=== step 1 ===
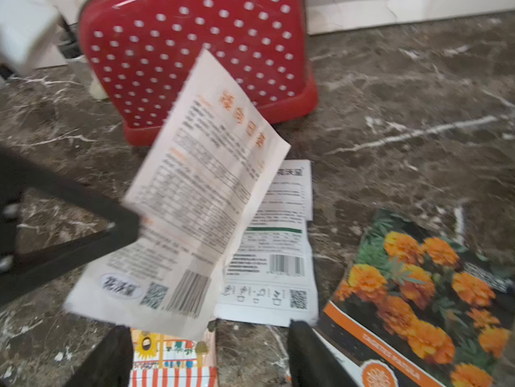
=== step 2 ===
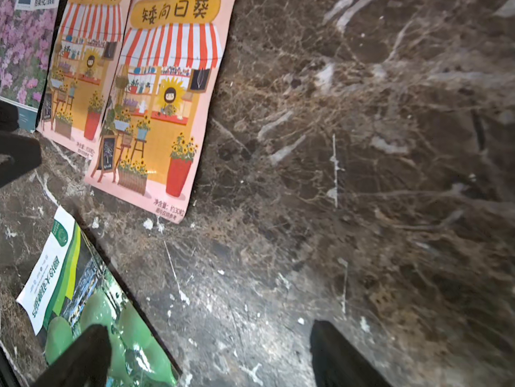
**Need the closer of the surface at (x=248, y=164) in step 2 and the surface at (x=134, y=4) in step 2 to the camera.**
The surface at (x=248, y=164) in step 2, I think.

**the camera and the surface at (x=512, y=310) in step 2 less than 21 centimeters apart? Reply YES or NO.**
YES

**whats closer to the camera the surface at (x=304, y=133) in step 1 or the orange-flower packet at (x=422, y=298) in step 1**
Pretty sure it's the orange-flower packet at (x=422, y=298) in step 1.

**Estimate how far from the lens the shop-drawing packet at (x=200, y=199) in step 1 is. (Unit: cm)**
The camera is 19.0 centimeters from the shop-drawing packet at (x=200, y=199) in step 1.

